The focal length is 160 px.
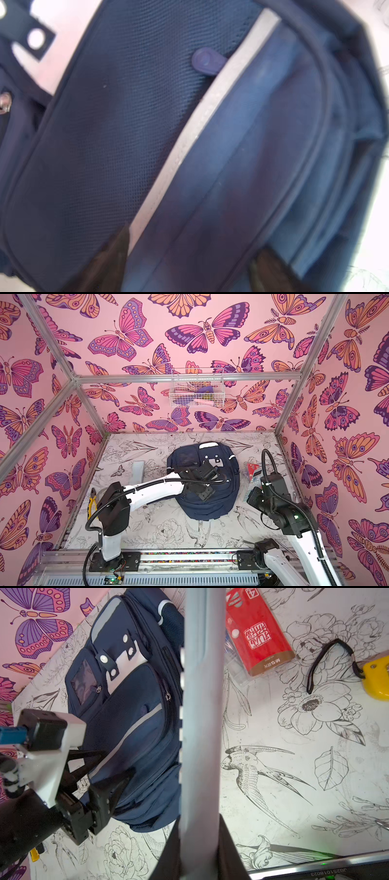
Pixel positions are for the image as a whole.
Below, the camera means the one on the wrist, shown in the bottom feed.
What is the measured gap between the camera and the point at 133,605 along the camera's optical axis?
33.2 centimetres

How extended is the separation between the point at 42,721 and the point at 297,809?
33.7cm

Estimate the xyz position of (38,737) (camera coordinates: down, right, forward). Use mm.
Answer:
(3, -150, 161)

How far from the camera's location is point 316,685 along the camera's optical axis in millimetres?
245

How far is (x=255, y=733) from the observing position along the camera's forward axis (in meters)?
0.28

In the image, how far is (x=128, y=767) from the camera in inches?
10.47

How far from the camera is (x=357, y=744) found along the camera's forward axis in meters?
0.22

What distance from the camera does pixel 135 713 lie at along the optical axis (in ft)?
0.94

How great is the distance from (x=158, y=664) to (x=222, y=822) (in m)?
0.28

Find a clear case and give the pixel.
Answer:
[255,638]

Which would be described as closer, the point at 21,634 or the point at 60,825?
the point at 60,825

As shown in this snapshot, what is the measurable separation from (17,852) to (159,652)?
0.30 m

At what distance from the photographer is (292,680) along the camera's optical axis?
0.26 m

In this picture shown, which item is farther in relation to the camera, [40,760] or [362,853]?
[362,853]

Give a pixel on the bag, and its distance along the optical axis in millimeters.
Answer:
[133,701], 293 millimeters

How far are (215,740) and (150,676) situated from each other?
25.1 cm

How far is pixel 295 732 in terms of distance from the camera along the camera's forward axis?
10.03 inches

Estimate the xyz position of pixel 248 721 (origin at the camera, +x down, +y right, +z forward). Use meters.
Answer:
(-0.022, 0.095, 0.287)

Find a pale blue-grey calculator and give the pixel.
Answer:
(201,714)

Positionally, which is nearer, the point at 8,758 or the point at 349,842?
the point at 8,758
